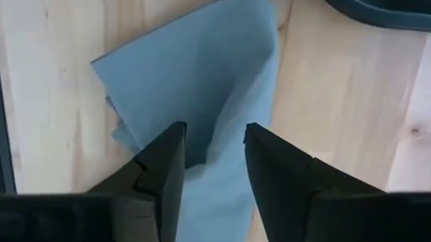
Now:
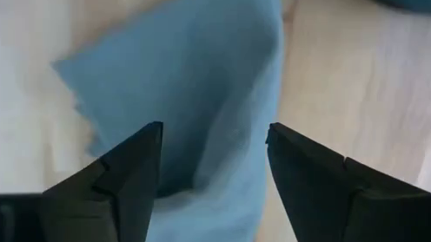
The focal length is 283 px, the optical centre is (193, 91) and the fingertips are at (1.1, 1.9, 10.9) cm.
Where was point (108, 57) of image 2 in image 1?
[134, 59]
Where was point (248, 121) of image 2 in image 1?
[247, 112]
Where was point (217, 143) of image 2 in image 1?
[223, 129]
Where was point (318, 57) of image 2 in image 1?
[309, 62]
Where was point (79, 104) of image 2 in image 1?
[108, 96]
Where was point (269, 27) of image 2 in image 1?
[267, 35]
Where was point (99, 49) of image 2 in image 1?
[127, 51]
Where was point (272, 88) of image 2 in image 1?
[268, 86]
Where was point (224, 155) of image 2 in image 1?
[229, 139]
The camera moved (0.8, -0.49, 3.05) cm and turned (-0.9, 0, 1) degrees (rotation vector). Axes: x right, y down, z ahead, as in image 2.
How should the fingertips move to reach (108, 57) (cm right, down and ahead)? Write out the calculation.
Match in image 1: (134, 59)
Lens distortion: small
Corrected for the turn = (134, 59) rotated by (0.9, 0, -1) degrees = (133, 56)
Parallax in x = 133 − 108 = 25 px
Pixels from centre = 133 − 193 = -60 px
Depth = (focal length × move right − pixels from centre × move ahead) / parallax = (283 × 0.8 − (-60) × 3.05) / 25 = (226.4 − (-183)) / 25 = 409.4 / 25 = 16.4 cm
Right of the camera = (x − centre x) × depth / focal length = (108 − 193) × 16.4 / 283 = -4.9 cm
Down from the camera = (y − centre y) × depth / focal length = (57 − 91) × 16.4 / 283 = -2.0 cm
Offset = (right, down, depth) − fingertips = (-4.9, -2.0, 16.4) − (1.1, 1.9, 10.9) = (-6.0, -3.9, 5.5) cm
Would the fingertips close on that exact spot? no
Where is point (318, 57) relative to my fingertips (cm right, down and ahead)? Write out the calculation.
Match in image 1: (309, 62)
Lens distortion: small
Corrected for the turn = (309, 62) rotated by (0.9, 0, -1) degrees = (309, 55)
Parallax in x = 309 − 318 = -9 px, too small to triangulate
Depth by eye ≈ 15.6 cm
Right of the camera = (x − centre x) × depth / focal length = (318 − 193) × 15.6 / 283 = 6.9 cm
Down from the camera = (y − centre y) × depth / focal length = (57 − 91) × 15.6 / 283 = -1.9 cm
Offset = (right, down, depth) − fingertips = (6.9, -1.9, 15.6) − (1.1, 1.9, 10.9) = (5.8, -3.8, 4.7) cm
Would the fingertips close on that exact spot? no
